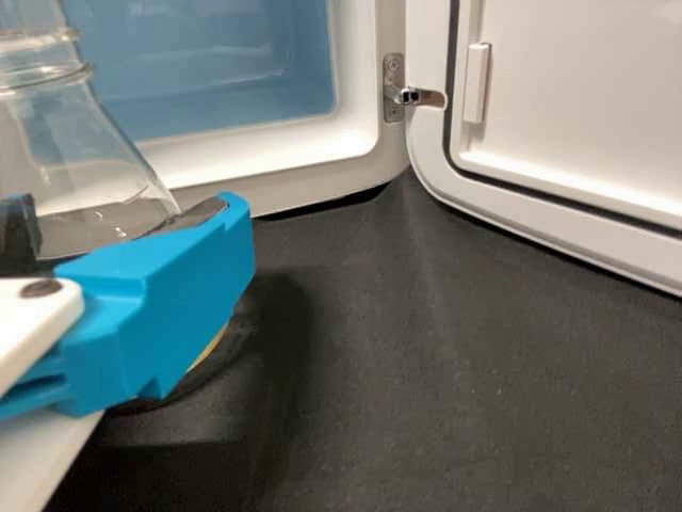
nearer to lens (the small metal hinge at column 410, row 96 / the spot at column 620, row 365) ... The spot at column 620, row 365
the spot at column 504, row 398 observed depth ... 161 mm
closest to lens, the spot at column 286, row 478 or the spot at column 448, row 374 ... The spot at column 286, row 478
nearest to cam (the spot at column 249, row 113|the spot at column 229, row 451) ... The spot at column 229, row 451
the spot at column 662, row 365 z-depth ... 169 mm
